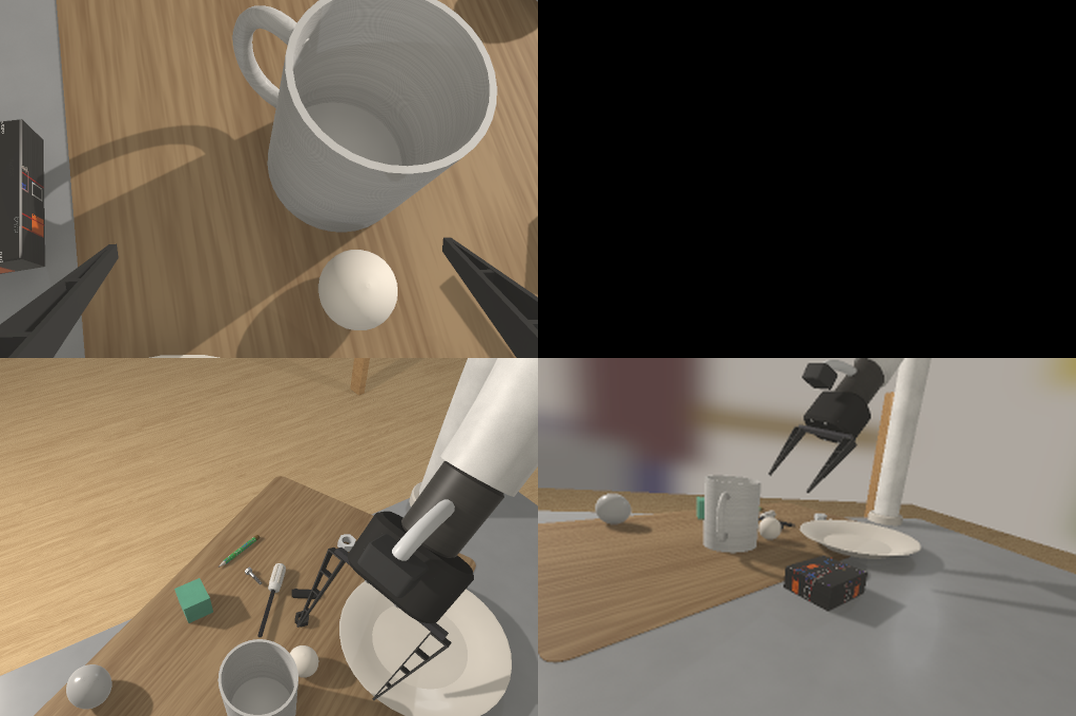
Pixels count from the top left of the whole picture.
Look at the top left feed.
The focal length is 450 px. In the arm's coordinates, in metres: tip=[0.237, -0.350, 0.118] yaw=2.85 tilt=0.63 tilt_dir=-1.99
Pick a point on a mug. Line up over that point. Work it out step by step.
Mug: pixel (368, 99)
Going straight down, the gripper lands at: (263, 281)
Error right in the picture ≈ 0.063 m
Error up in the picture ≈ 0.103 m
Picture right, in the arm's axes = (cos(yaw), sin(yaw)) = (cos(2.85), sin(2.85)) = (-0.958, 0.287)
Picture up, in the arm's axes = (-sin(yaw), cos(yaw)) = (-0.287, -0.958)
Move = error right · picture right + error up · picture up = 0.063 · (-0.958, 0.287) + 0.103 · (-0.287, -0.958) = (-0.090, -0.081) m
Target = tip + move = (0.237, -0.350) + (-0.090, -0.081) = (0.147, -0.431) m
Distance to move = √((-0.090)² + (-0.081)²) = 0.121 m
Lined up before the move (within 0.02 m)? 0.121 ≥ 0.02, so no
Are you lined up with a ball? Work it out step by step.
Ball: pixel (357, 290)
Going straight down, the gripper lands at: (263, 281)
Error right in the picture ≈ 0.041 m
Error up in the picture ≈ -0.009 m
Picture right, in the arm's axes = (cos(yaw), sin(yaw)) = (cos(2.85), sin(2.85)) = (-0.958, 0.287)
Picture up, in the arm's axes = (-sin(yaw), cos(yaw)) = (-0.287, -0.958)
Move = error right · picture right + error up · picture up = 0.041 · (-0.958, 0.287) + (-0.009) · (-0.287, -0.958) = (-0.037, 0.020) m
Target = tip + move = (0.237, -0.350) + (-0.037, 0.020) = (0.200, -0.330) m
Distance to move = √((-0.037)² + 0.020²) = 0.042 m
Lined up (within 0.02 m)? 0.042 ≥ 0.02, so no
